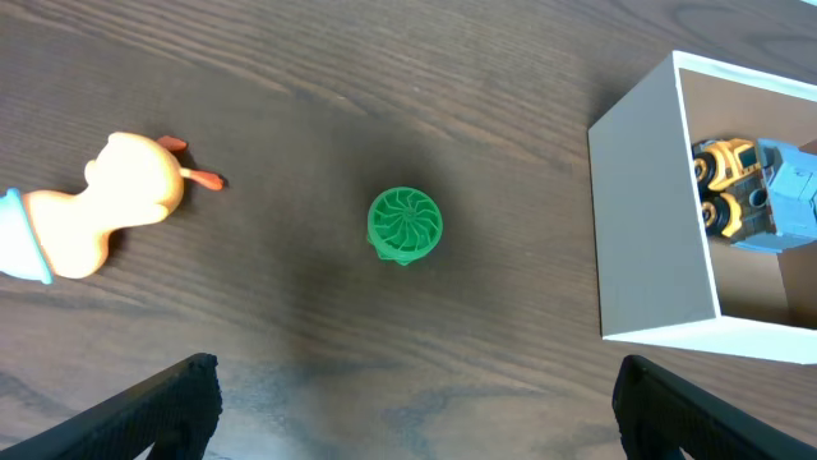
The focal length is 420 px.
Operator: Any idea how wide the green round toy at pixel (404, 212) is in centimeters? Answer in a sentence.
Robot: The real-world width of the green round toy at pixel (404, 212) is close to 5 cm.
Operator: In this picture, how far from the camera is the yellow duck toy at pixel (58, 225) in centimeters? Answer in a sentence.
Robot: The camera's distance to the yellow duck toy at pixel (58, 225) comes out to 23 cm.
